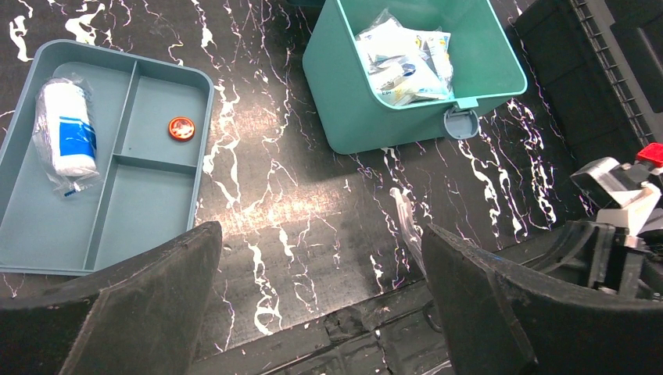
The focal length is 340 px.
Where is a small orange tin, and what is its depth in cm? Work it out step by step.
Position in the image: (181, 127)
Endpoints: (167, 128), (195, 128)
Size in the image = 195 - 167 = 28 px
Physical size: about 2.7 cm
Distance from the camera = focal length * physical size / size in the image = 340 * 2.7 / 28 = 32.8 cm
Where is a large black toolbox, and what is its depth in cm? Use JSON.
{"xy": [610, 70], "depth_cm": 49.6}
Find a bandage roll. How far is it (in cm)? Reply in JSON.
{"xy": [66, 137], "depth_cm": 28.9}
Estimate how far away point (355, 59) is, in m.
0.316
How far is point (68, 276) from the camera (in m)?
0.278
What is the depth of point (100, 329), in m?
0.071
